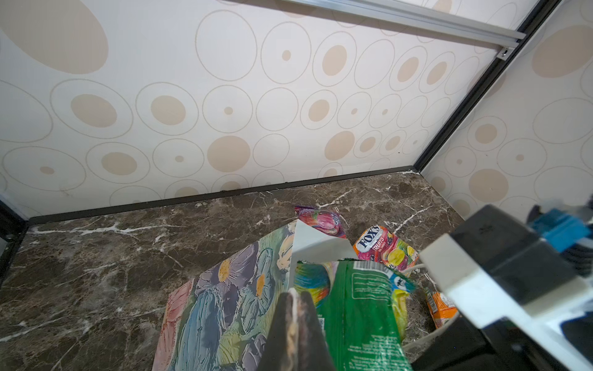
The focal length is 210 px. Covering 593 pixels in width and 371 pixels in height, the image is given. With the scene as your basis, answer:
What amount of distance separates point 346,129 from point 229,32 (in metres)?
0.382

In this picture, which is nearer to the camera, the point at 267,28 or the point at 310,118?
the point at 267,28

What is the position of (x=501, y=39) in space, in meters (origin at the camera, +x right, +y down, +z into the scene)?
(0.535, -0.350, 0.533)

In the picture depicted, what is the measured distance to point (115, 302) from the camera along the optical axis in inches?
14.15

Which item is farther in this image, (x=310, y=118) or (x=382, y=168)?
(x=382, y=168)

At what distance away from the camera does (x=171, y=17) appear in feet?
1.014

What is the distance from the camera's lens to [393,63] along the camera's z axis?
19.86 inches

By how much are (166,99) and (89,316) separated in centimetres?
36.8

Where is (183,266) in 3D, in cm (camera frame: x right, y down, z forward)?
(-22.4, 15.4, 42.0)

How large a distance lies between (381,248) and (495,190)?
0.482m

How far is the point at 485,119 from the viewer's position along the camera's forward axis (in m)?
0.669

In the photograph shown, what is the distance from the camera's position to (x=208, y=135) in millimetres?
465

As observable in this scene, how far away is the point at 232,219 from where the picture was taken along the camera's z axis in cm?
51.1

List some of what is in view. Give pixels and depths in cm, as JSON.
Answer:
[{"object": "green snack pouch", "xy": [359, 305], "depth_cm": 17.5}]

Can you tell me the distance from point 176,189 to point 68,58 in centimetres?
29.6

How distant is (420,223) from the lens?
640 millimetres

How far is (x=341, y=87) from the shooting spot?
0.503 metres

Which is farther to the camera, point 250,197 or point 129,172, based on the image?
point 250,197
